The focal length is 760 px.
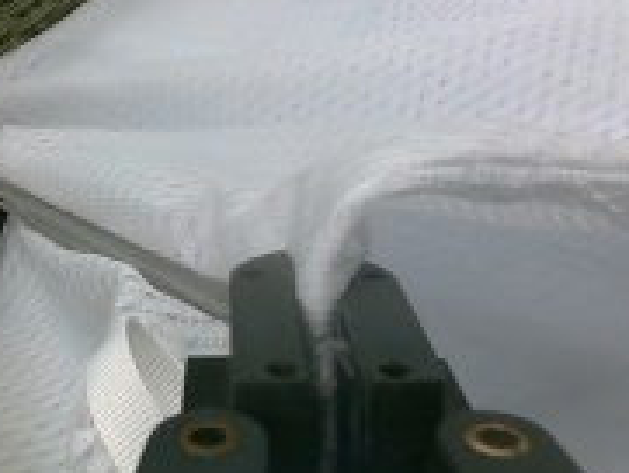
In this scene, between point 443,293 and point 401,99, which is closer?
point 443,293

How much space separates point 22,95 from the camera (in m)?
0.355

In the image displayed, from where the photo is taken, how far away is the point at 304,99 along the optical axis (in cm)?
28.8

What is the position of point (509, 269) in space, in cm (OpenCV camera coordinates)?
(5.3, 0.9, 21.7)

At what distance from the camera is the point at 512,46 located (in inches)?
10.73

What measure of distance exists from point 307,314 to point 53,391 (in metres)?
0.142

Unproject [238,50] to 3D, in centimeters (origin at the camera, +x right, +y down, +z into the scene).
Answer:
(-3.5, -8.4, 34.4)

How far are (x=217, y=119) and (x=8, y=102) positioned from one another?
0.125 m

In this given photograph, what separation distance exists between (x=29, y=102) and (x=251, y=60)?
11.1 cm

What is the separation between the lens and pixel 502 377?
7.64 inches

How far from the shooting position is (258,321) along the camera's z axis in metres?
0.092

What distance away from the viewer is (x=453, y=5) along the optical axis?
0.315 meters

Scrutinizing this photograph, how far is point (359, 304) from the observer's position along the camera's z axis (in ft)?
0.324

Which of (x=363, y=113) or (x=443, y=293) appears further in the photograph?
(x=363, y=113)

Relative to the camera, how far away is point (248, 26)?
1.172 ft

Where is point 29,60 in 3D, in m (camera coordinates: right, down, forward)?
(-0.152, -0.093, 0.392)

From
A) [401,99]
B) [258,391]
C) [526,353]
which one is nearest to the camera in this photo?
[258,391]

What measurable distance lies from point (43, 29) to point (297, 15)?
157 millimetres

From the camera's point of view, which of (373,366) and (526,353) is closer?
(373,366)

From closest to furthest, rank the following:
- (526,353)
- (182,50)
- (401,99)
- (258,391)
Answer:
(258,391), (526,353), (401,99), (182,50)

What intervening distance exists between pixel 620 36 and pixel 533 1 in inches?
1.80

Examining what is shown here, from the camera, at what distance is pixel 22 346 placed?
0.231 metres
